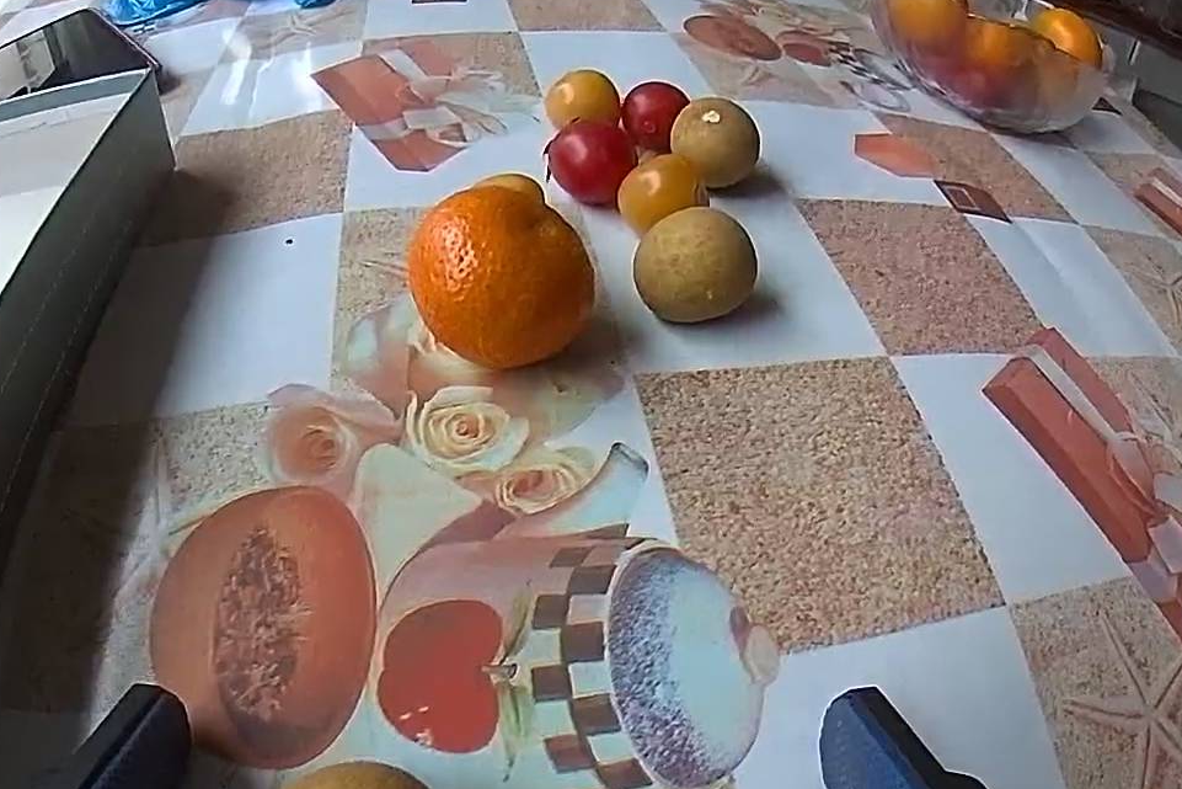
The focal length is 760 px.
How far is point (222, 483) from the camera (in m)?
0.14
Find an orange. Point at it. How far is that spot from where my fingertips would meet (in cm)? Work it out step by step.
Where the fingertips would meet: pixel (500, 671), depth ≈ 13.1 cm
Orange: pixel (503, 278), depth ≈ 13.5 cm
Forward = object depth - fingertip depth = 13.5 - 13.1 = 0.4 cm
Right of the fingertips ≈ 0.1 cm
Down from the fingertips ≈ -7.0 cm
Total distance = √(forward² + right² + down²) = √(0.4² + 0.1² + (-7.0)²) = 7.0 cm
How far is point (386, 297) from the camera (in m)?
0.17
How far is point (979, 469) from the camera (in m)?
0.14
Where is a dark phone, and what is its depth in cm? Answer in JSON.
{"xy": [79, 46], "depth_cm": 28.1}
